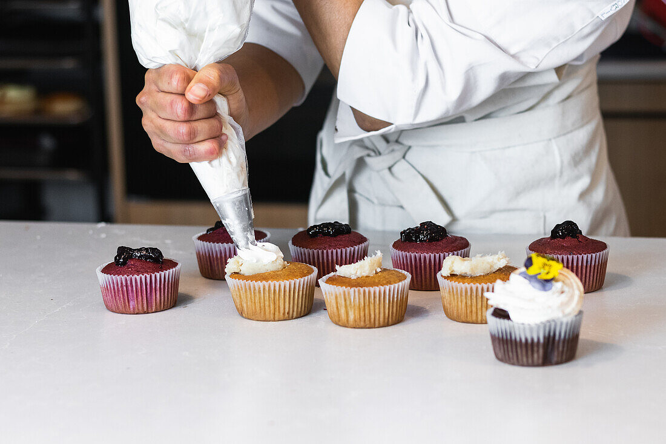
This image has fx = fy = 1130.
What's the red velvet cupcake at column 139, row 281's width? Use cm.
About 6.9 centimeters.

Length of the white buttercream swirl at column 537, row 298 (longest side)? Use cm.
Approximately 7.1 centimeters.

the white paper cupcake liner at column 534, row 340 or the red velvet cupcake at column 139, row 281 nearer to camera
The white paper cupcake liner, I think.

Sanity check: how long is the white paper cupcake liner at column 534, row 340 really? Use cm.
Around 6.3 centimeters long.

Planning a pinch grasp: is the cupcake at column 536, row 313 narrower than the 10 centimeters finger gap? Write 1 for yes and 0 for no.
1

